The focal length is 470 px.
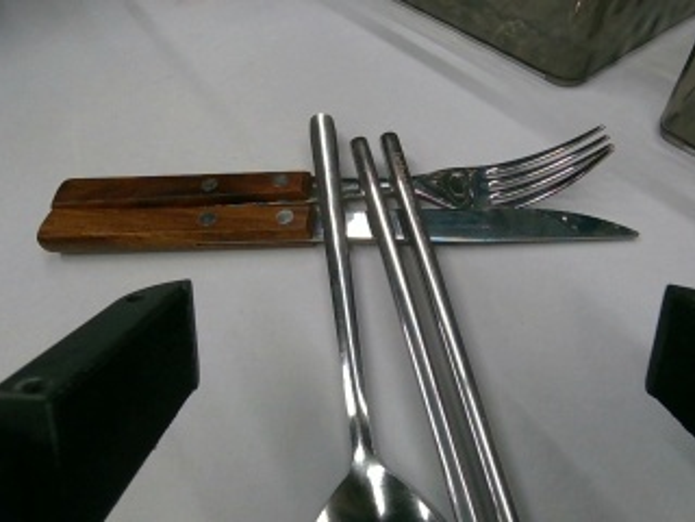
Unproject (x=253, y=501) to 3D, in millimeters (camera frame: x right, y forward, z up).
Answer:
(-23, 116, -59)

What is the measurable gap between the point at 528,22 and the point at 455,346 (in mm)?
152

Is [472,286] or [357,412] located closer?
[357,412]

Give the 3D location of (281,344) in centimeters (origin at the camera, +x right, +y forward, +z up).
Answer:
(-1.9, 14.2, -2.5)

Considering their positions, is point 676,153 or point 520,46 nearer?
point 676,153

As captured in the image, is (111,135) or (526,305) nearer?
(526,305)

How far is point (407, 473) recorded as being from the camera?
11.5 centimetres

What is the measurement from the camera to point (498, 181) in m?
0.165

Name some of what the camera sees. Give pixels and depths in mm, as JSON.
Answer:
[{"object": "wooden-handled fork", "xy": [533, 168], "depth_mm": 165}, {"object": "spoon", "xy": [342, 327], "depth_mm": 141}]

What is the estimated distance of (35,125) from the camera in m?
0.232

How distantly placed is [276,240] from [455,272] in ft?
0.197

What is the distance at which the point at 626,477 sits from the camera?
0.108 meters

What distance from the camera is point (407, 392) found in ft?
0.420

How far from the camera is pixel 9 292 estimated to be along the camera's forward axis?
16.9 centimetres

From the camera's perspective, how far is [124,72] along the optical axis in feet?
0.828

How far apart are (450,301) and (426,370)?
0.026m

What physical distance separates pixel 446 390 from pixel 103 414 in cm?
8.8

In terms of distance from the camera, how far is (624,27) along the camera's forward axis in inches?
7.63
